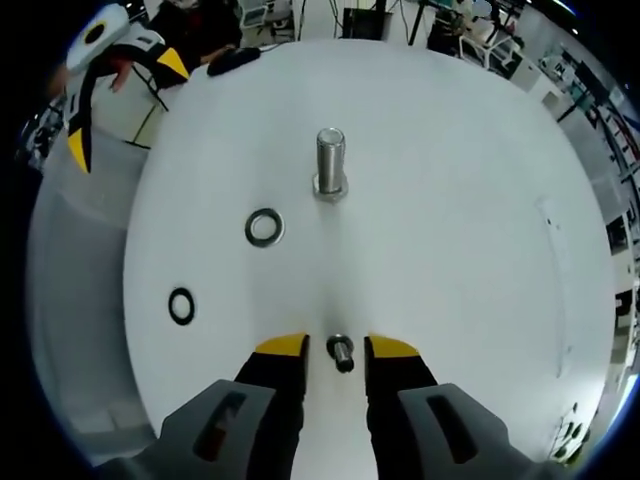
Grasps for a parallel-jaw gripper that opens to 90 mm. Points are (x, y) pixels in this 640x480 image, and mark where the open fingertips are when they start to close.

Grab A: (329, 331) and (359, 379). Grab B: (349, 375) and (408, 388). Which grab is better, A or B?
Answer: A

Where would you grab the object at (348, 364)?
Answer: [[320, 355], [364, 355]]

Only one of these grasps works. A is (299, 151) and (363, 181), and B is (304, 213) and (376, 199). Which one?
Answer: A

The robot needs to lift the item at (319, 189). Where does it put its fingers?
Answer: [[303, 165], [357, 169]]

